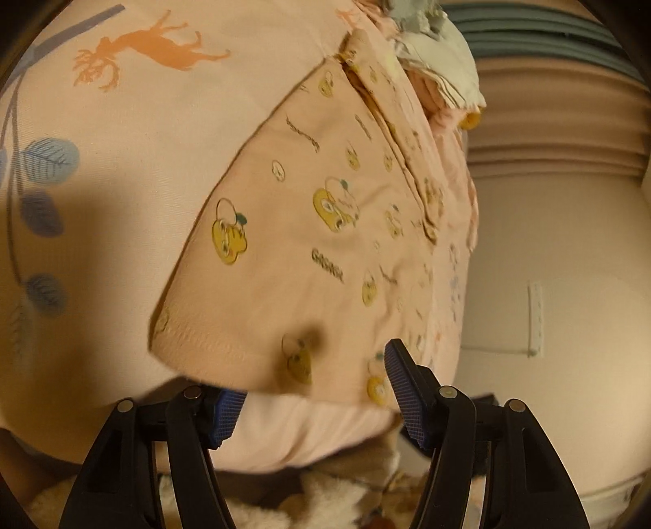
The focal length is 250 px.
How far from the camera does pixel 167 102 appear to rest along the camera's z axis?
6.1cm

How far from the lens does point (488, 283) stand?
124.6 centimetres

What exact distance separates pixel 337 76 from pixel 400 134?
180 mm

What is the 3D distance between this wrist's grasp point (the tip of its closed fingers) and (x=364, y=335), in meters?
0.052

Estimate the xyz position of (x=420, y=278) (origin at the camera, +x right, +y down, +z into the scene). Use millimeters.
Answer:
(125, 0, 314)

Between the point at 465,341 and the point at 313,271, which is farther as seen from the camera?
the point at 465,341

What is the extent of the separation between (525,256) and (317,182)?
1591 millimetres

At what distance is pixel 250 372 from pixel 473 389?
1390 mm

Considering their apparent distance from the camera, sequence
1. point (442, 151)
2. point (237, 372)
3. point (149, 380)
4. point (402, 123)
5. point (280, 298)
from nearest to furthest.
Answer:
point (149, 380) < point (237, 372) < point (280, 298) < point (402, 123) < point (442, 151)

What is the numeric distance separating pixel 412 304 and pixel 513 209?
1632 millimetres

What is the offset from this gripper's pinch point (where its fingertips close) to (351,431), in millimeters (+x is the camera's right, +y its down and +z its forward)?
(23, 92, 51)

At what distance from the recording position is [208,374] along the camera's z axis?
78 millimetres

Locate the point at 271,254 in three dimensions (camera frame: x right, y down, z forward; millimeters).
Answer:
(-23, -11, 106)

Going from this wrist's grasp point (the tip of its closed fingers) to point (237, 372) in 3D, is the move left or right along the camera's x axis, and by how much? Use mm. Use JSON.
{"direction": "left", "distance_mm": 34}

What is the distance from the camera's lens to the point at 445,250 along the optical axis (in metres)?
0.558

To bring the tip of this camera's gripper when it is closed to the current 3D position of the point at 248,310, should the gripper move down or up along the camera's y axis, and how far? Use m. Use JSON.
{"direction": "up", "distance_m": 0.023}

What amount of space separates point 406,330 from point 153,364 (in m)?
0.235

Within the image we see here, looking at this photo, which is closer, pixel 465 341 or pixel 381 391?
pixel 381 391

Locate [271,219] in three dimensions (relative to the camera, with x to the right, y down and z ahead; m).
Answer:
(-0.023, -0.026, 0.106)

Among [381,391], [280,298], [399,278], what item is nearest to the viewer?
[280,298]

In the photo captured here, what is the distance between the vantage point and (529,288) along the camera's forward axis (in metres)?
1.081

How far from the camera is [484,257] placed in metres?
1.317

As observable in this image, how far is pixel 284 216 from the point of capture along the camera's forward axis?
11.3cm

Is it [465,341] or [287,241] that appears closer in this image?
[287,241]

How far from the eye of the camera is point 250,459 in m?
0.109

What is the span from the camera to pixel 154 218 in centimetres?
6.4

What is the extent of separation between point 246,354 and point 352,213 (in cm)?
12.0
